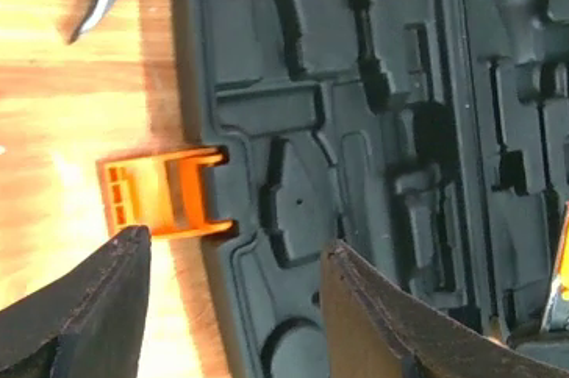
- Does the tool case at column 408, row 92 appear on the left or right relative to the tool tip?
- Right
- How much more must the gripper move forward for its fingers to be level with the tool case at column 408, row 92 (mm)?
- 143mm
